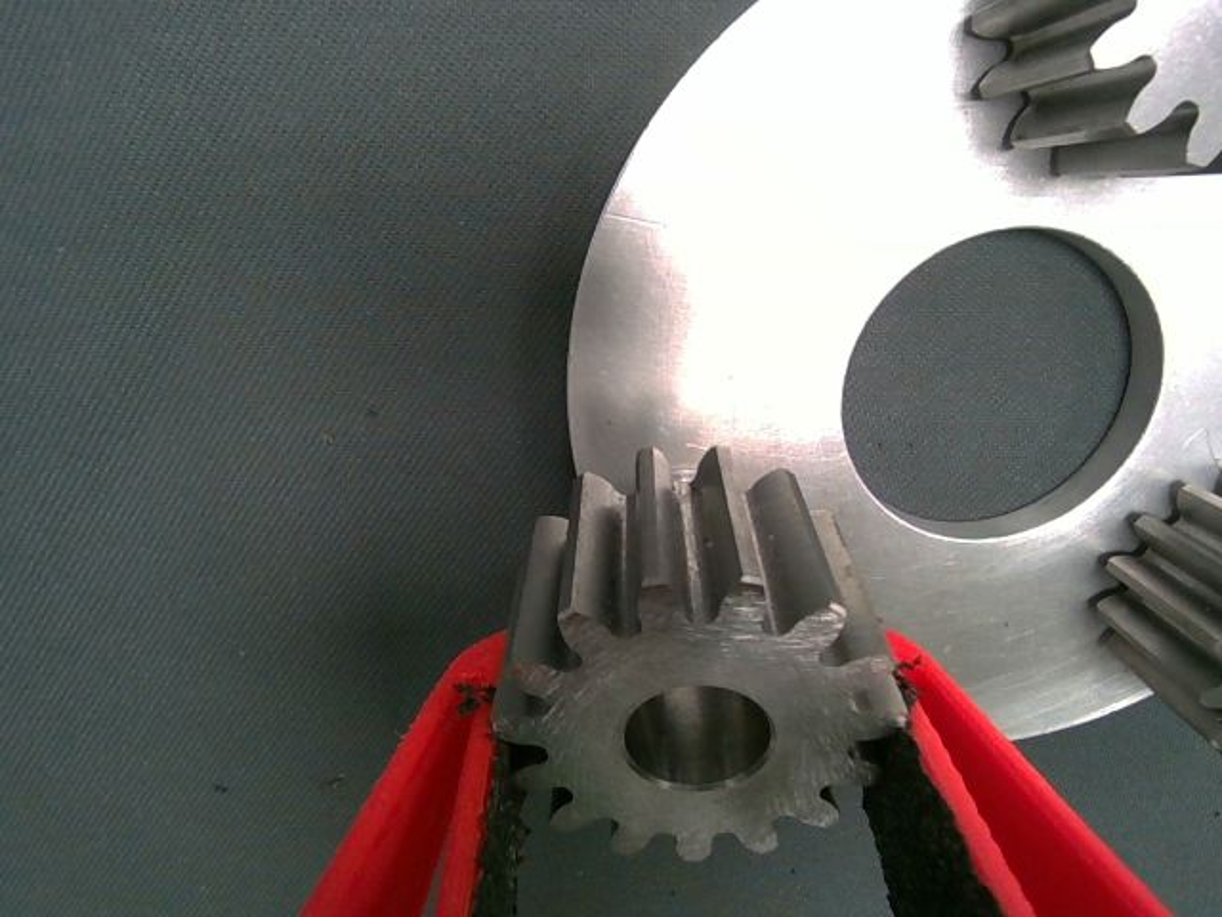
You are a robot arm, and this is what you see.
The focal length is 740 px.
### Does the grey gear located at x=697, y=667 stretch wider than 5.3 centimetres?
no

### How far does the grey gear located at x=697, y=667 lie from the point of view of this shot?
Close to 71 millimetres.

